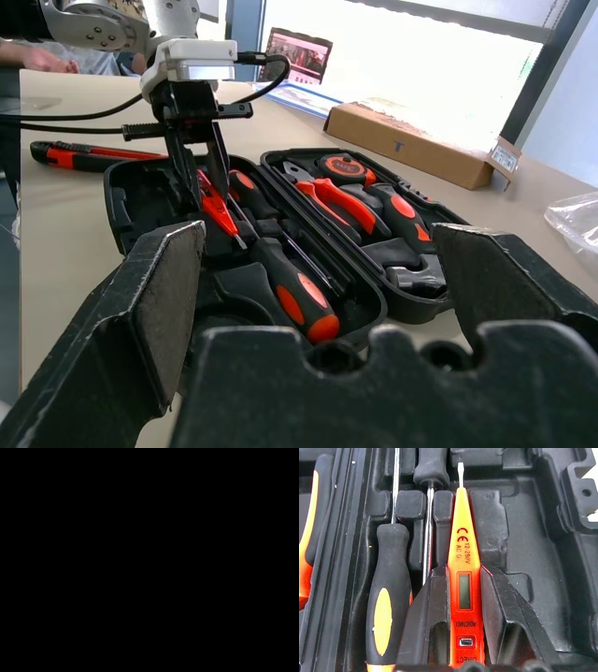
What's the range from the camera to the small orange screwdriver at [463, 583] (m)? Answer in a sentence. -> In this image, the depth of the small orange screwdriver at [463, 583] is roughly 0.091 metres.
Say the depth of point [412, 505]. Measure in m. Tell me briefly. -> The camera sees point [412, 505] at a depth of 0.114 metres.
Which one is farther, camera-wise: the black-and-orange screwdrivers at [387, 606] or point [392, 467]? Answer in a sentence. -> Out of the black-and-orange screwdrivers at [387, 606] and point [392, 467], the one further from the camera is point [392, 467].
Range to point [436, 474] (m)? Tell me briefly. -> The picture puts point [436, 474] at a depth of 0.117 metres.
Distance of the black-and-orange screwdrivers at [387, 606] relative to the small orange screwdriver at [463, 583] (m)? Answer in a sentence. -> Measured point to point, the small orange screwdriver at [463, 583] and the black-and-orange screwdrivers at [387, 606] are 0.040 metres apart.
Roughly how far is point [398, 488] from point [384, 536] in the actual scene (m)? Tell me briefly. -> Straight-line distance, point [398, 488] to point [384, 536]: 0.038 metres.
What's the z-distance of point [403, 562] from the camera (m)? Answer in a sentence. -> The distance from the camera to point [403, 562] comes out to 0.106 metres.
